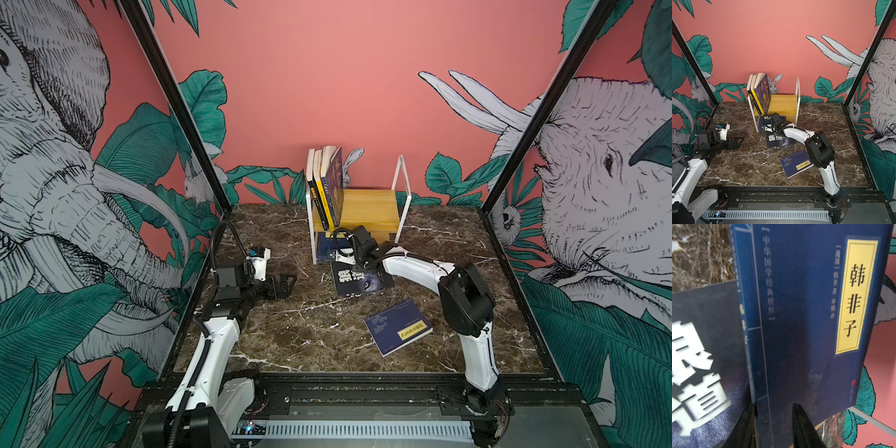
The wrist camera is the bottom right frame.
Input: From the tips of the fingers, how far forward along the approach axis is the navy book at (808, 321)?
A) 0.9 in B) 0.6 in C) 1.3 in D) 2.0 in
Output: C) 1.3 in
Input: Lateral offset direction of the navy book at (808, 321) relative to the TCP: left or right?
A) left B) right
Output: B) right
